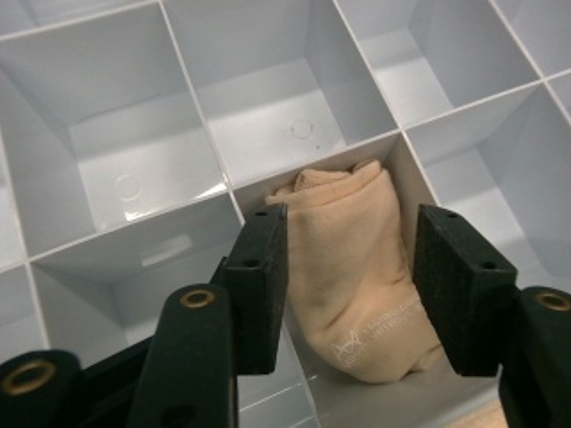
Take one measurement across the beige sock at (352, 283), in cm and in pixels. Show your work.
Real span ≈ 7.4 cm
Opposite edges: (320, 171), (381, 382)
Span in the image = sqrt((381 - 320)^2 + (382 - 171)^2) = 220 px
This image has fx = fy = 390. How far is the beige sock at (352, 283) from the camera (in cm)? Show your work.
Depth = focal length * real span / span in the image = 390 * 7.4 / 220 = 13.1 cm
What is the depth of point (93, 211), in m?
0.170
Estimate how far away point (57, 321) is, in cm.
11.4
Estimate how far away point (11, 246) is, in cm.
16.3
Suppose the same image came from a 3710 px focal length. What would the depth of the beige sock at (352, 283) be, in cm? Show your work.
Depth = focal length * real span / span in the image = 3710 * 7.4 / 220 = 124.8 cm
